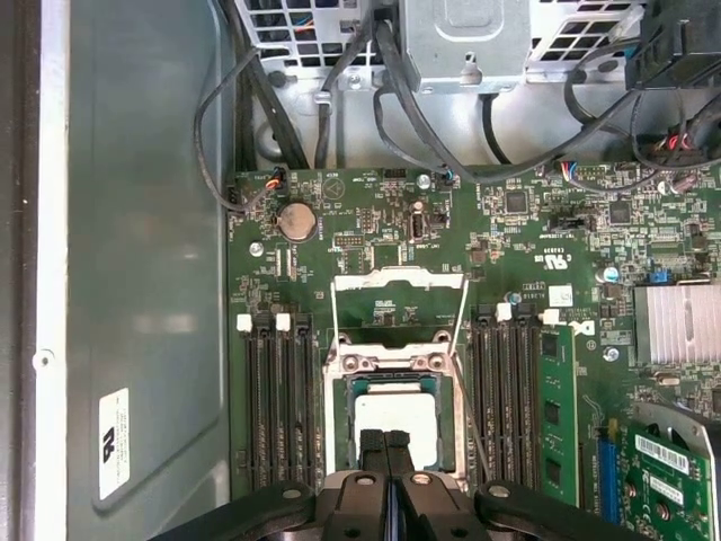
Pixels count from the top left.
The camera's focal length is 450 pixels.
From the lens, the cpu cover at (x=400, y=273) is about 24.3 cm away.
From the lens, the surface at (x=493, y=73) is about 17.0 cm away.
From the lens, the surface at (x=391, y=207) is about 25.0 cm away.
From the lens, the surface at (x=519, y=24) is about 17.1 cm away.
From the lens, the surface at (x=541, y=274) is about 24.7 cm away.
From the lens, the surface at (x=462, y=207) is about 25.0 cm away.
